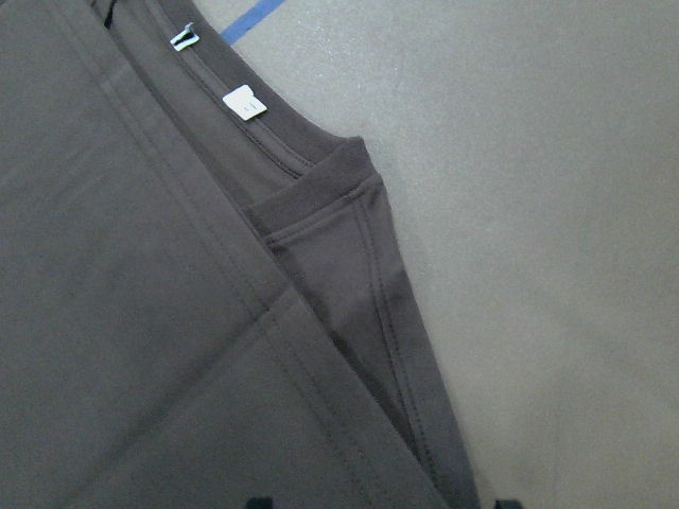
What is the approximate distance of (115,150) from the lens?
0.24 m

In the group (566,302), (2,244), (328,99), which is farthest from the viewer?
(2,244)

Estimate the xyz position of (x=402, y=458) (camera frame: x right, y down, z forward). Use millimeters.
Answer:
(21, 71, 170)

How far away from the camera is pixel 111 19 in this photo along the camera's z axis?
26.4 cm

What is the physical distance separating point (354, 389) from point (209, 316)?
68mm

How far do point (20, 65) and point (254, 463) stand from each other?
25.1 centimetres

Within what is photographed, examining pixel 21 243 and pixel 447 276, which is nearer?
pixel 447 276

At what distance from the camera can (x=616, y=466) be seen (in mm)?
155

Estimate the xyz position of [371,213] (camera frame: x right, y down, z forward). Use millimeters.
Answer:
(12, -16, 197)

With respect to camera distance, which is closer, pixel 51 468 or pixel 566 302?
pixel 566 302

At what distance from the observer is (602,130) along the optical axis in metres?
0.18

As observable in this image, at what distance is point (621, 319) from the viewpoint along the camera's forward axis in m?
0.17

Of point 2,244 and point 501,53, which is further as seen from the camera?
point 2,244

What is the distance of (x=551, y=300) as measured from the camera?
0.17 meters

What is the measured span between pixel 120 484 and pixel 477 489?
13.6 centimetres

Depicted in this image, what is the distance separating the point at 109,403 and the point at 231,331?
0.06 metres

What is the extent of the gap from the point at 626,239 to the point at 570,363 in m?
0.05

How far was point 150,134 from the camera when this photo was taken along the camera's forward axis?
0.23 metres

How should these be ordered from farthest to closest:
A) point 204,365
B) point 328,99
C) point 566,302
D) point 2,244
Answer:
point 2,244 > point 328,99 > point 204,365 > point 566,302

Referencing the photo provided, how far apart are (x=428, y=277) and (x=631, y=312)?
0.07 m

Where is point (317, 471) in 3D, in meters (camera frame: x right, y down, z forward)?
(-0.008, 0.078, 0.175)

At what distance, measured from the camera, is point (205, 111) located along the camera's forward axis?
230 millimetres

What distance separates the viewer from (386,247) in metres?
0.19
